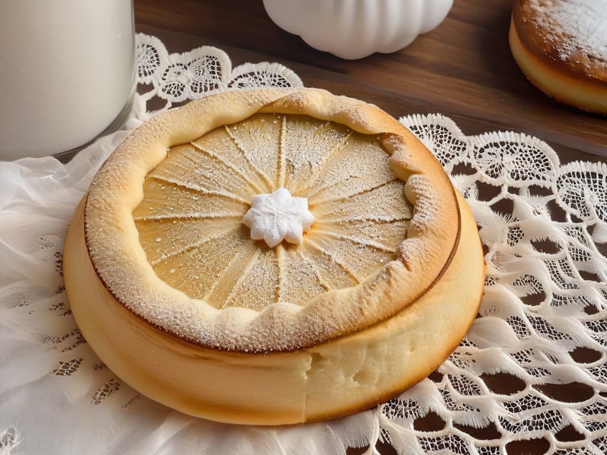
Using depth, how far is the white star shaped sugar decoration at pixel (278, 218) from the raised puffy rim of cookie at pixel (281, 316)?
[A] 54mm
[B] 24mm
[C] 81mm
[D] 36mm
A
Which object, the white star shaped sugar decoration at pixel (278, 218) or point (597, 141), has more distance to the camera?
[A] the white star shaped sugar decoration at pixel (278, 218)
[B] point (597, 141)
B
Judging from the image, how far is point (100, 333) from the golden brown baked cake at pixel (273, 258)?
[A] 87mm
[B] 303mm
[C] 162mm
A
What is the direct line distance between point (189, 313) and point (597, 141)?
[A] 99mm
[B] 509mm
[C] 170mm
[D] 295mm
D
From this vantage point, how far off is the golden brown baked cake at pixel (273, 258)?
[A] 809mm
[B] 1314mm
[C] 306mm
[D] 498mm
D
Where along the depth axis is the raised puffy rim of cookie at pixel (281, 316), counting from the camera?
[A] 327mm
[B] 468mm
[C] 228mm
B
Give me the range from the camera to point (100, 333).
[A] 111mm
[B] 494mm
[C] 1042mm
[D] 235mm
B
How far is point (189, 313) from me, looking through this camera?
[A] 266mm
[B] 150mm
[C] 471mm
C
